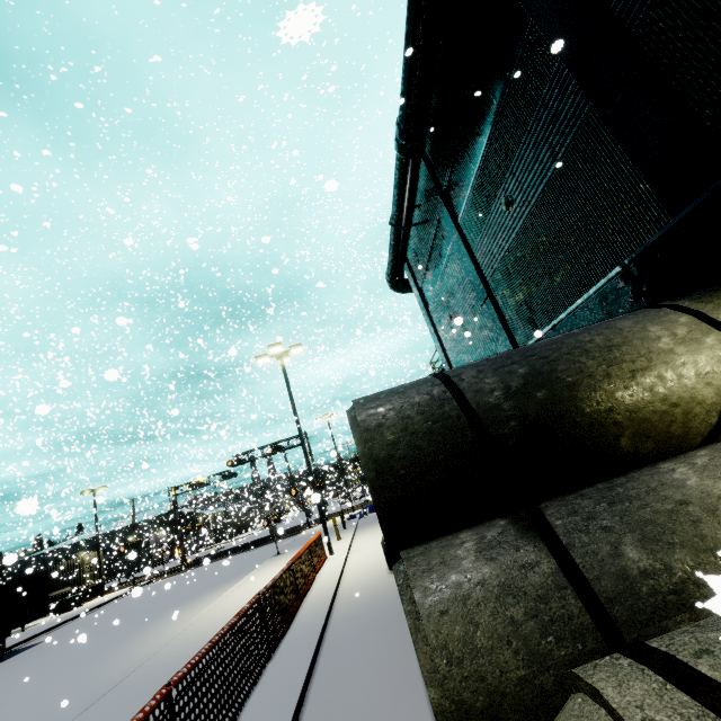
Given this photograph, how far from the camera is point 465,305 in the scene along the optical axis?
1647 cm

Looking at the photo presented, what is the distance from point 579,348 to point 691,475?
1.65 metres

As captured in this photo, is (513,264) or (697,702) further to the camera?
(513,264)

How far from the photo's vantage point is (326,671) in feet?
19.6

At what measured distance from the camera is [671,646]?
1244mm

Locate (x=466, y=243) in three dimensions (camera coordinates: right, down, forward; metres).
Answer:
(4.22, -4.62, 14.28)

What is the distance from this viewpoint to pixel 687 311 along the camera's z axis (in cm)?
445

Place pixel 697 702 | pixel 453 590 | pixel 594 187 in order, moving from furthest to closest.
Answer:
pixel 594 187
pixel 453 590
pixel 697 702

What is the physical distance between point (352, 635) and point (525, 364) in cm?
637

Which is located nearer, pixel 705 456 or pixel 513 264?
pixel 705 456

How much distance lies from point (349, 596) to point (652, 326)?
30.6ft

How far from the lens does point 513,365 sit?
436cm

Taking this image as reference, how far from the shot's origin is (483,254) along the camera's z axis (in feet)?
43.9

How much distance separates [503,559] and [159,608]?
22102 millimetres

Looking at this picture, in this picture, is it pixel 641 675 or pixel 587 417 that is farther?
pixel 587 417

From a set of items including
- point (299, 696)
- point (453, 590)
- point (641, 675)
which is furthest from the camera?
point (299, 696)

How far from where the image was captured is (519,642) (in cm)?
246

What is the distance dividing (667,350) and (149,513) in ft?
291

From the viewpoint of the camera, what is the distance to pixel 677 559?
8.63 ft

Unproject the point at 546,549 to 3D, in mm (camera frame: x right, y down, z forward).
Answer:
(1496, 1514, 2893)

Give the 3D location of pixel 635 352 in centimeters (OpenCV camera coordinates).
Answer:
(317, -10, 414)

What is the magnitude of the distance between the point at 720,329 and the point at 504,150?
333 inches

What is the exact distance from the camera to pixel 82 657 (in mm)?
13297
